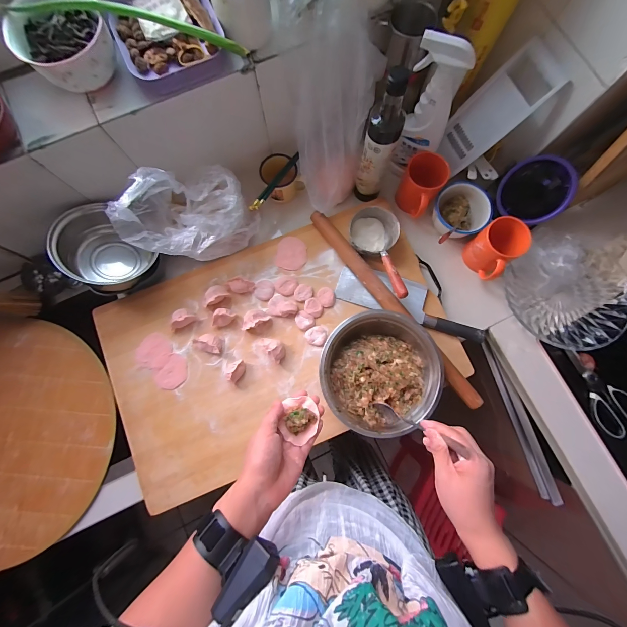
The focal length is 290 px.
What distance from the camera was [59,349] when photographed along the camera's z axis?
1.897ft

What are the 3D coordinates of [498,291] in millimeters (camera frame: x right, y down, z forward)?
(385, -46, 599)

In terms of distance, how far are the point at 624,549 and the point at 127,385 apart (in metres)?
0.992

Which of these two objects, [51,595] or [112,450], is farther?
[51,595]

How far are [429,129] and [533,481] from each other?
0.775 metres

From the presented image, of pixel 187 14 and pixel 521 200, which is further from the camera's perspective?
pixel 521 200

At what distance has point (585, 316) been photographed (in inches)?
23.83

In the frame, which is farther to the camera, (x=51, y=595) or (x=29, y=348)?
(x=51, y=595)

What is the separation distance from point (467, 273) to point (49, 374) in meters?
0.889

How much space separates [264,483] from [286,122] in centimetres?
58.1

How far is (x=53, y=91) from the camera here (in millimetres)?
412

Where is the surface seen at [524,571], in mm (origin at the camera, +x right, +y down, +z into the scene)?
(222, 272, 303)

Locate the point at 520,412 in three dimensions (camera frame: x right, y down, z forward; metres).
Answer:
(0.448, 0.215, 0.623)

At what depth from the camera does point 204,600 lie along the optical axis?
11.36 inches

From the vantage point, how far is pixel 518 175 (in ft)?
1.861

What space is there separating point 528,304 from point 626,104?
1.255 feet

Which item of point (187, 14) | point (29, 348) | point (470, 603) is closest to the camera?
point (470, 603)

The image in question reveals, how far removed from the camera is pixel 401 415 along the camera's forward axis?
51.2 cm

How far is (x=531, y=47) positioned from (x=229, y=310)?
70.5 cm

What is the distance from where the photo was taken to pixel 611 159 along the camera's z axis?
1.577 ft

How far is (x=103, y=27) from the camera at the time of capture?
0.384 metres

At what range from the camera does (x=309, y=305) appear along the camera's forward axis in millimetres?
576

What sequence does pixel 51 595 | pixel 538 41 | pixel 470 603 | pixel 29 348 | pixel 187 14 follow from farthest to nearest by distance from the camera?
pixel 51 595 > pixel 29 348 > pixel 538 41 > pixel 187 14 > pixel 470 603
